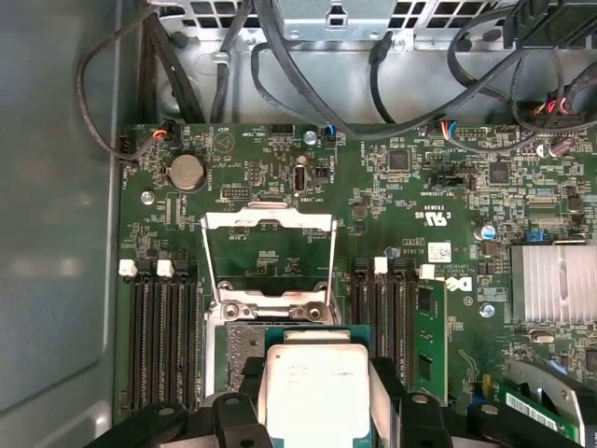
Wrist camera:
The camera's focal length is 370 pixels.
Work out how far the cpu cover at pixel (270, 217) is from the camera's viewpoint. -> Maybe 20.8 cm.
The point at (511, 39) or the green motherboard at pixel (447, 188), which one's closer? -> The point at (511, 39), it seems.
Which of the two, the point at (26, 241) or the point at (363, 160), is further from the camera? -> It's the point at (363, 160).
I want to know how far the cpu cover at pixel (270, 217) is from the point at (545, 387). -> That's roughly 15.1 cm.
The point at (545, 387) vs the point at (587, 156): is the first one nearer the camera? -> yes
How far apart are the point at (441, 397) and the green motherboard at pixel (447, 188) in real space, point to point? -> They're about 11.1 cm apart.
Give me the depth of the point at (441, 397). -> It's 17.4 cm away.
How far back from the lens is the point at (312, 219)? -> Somewhere near 20.1 cm.
